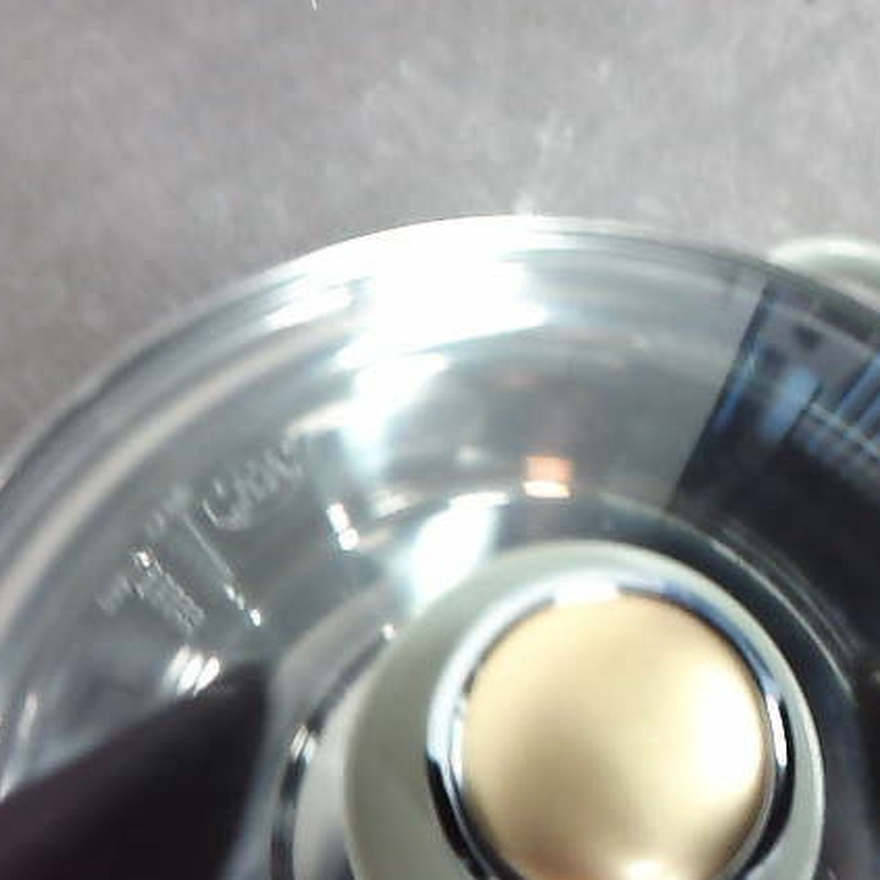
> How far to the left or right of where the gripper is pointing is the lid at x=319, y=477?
Left: 5.6cm
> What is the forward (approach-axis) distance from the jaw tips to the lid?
9.5cm
